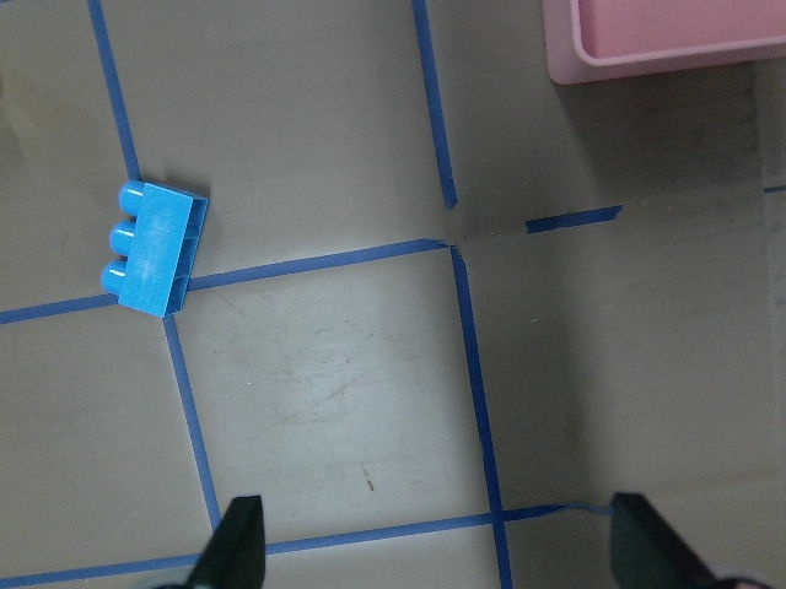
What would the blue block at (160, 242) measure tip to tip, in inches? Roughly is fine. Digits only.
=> 4
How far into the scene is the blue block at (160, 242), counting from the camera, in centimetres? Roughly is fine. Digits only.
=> 42
